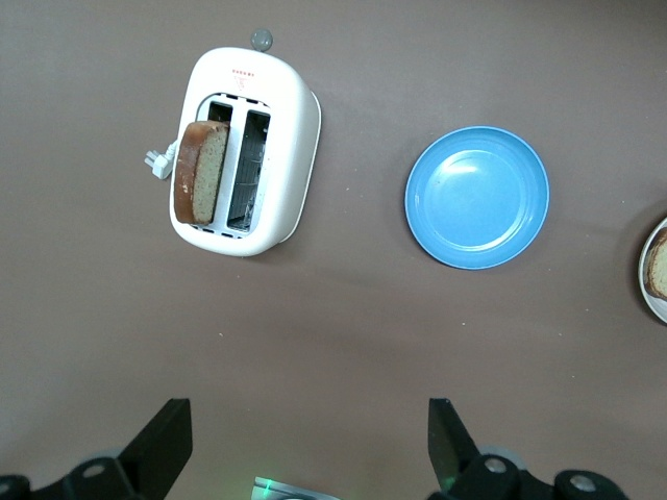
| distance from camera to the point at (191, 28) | 563 millimeters |
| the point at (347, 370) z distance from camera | 641 millimeters |
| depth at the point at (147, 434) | 122 millimeters |
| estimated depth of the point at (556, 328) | 609 millimeters |
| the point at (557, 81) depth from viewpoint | 547 millimeters |
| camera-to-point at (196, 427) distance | 679 millimeters |
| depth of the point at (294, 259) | 614 millimeters |
